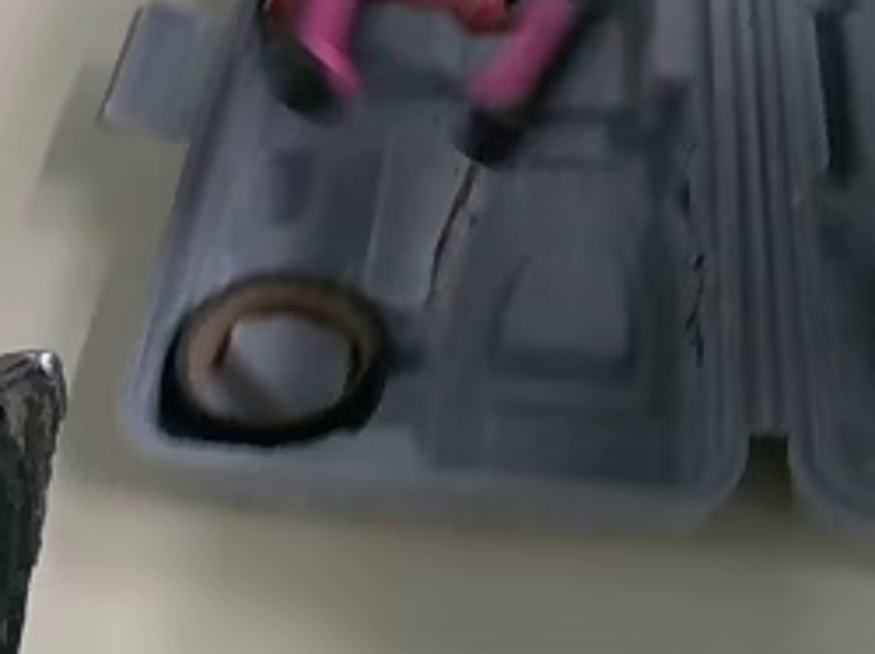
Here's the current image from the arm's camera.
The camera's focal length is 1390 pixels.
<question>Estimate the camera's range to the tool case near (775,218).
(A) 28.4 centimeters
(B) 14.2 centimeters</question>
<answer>(A)</answer>
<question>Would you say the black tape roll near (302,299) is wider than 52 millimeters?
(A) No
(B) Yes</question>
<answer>(A)</answer>
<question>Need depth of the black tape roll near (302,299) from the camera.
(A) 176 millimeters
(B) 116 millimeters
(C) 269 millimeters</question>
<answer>(C)</answer>
